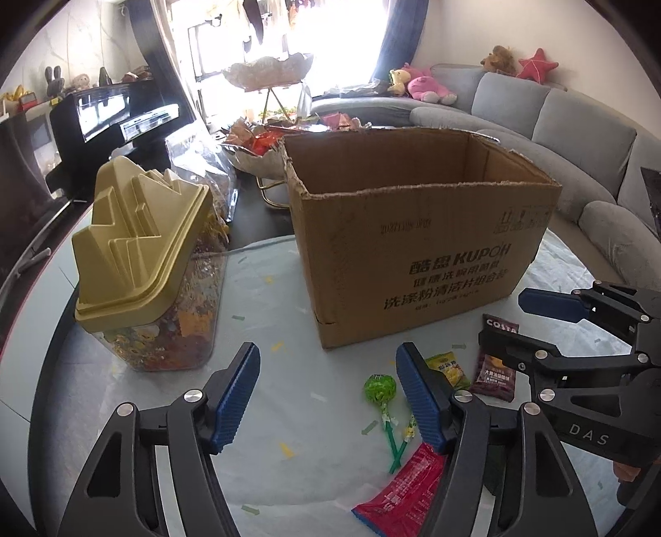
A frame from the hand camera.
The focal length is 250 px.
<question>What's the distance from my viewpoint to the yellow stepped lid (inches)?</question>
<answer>6.1 inches</answer>
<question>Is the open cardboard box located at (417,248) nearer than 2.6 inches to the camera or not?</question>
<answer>No</answer>
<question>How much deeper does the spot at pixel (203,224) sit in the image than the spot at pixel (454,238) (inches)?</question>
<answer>3.8 inches</answer>
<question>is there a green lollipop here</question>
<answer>Yes</answer>
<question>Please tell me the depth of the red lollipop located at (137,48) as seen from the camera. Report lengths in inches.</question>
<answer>I don't see a red lollipop.</answer>
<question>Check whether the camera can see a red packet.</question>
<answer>Yes</answer>
